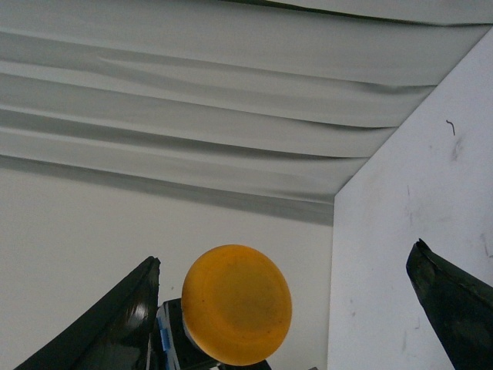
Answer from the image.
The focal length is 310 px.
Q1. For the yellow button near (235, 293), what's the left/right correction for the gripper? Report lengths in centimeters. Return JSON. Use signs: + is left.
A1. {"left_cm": 1.2}

